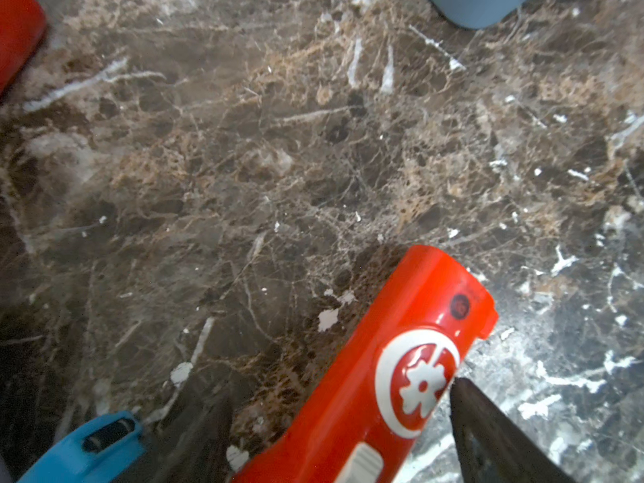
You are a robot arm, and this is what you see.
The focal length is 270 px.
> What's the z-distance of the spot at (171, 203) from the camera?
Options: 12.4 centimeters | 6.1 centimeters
12.4 centimeters
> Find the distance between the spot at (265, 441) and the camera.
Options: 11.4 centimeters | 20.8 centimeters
11.4 centimeters
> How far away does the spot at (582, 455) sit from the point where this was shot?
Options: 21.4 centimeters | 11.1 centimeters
11.1 centimeters
